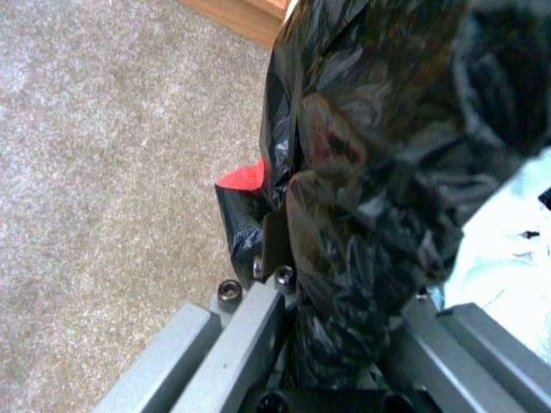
Operator: Is pixel 91,182 nearer to the point the photo was taken from than pixel 249,43?
Robot: Yes
Operator: Depth to pixel 123,69, please. Use metres.
Robot: 0.369
Operator: Estimate the distance between the camera and pixel 108,223. Use metres.
Robot: 0.315
Operator: Between pixel 91,182 and pixel 108,223, how far is it (metres)?
Robot: 0.044
Operator: Let me know the depth of pixel 31,315. Use metres.
Robot: 0.279
Operator: I'd like the distance from the camera to pixel 49,28. Use metres.
Robot: 0.363
Operator: Is pixel 72,269 at less than 0.1 metres from the camera?
Robot: No
